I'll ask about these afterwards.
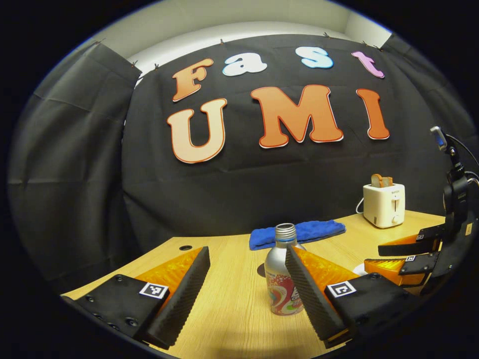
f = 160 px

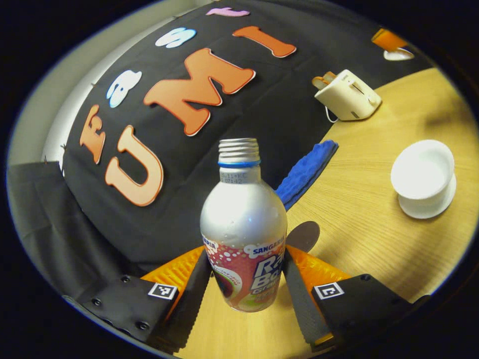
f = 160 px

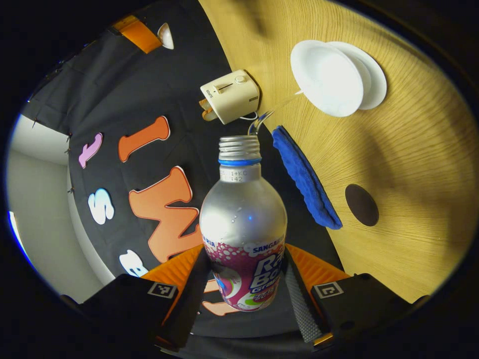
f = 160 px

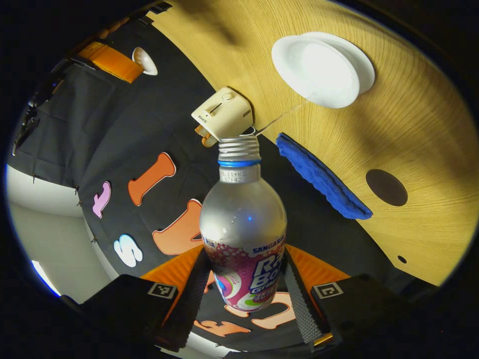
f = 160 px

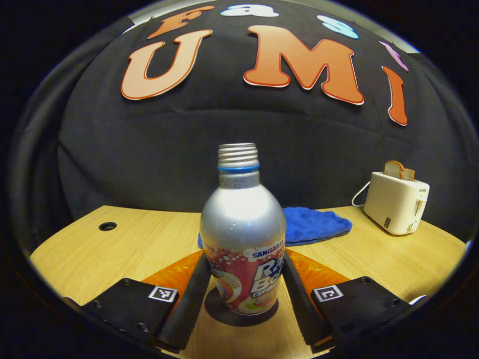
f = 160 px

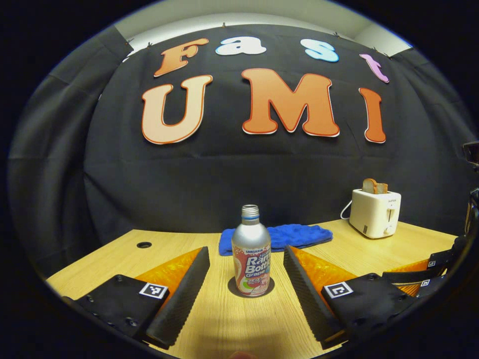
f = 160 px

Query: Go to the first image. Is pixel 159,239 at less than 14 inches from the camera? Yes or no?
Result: no
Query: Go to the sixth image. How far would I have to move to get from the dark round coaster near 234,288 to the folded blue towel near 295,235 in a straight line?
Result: In the real scene, the dark round coaster near 234,288 and the folded blue towel near 295,235 are separated by 10 inches, point to point.
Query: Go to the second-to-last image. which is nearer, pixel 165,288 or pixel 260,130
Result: In the depth comparison of pixel 165,288 and pixel 260,130, the closer one is pixel 165,288.
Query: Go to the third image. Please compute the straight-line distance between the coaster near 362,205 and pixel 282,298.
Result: The estimated distance from pixel 282,298 to the coaster near 362,205 is 20 inches.
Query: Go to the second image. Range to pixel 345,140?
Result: Pixel 345,140 is at a depth of 15 inches.
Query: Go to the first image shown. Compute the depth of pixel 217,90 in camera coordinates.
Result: The range from the camera to pixel 217,90 is 26 inches.
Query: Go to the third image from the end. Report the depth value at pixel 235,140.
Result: As far as I can tell, pixel 235,140 is 4 inches from the camera.
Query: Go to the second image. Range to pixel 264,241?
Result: Pixel 264,241 lies at roughly 3 inches from the camera.
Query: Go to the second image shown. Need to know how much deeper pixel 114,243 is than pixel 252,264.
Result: With pixel 252,264 set to zero depth, pixel 114,243 sits at 17 inches.
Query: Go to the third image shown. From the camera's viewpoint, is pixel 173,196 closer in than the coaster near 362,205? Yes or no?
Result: no
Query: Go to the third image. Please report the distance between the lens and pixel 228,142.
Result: The camera is separated from pixel 228,142 by 4 inches.
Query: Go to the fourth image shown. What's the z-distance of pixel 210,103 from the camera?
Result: The distance between the camera and pixel 210,103 comes out to 16 inches.
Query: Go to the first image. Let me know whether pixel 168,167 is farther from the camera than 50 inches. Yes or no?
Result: no
